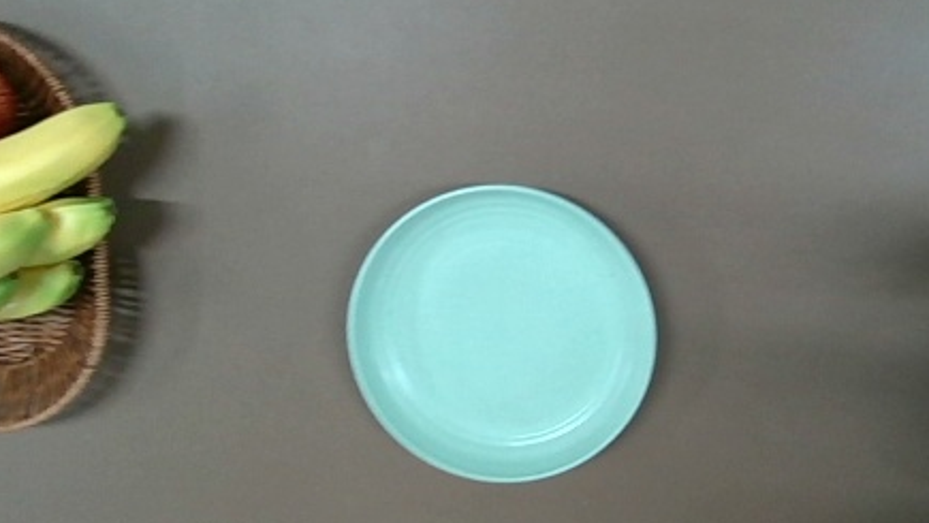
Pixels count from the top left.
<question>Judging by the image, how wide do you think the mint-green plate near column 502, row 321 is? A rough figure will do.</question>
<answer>20 centimeters.</answer>
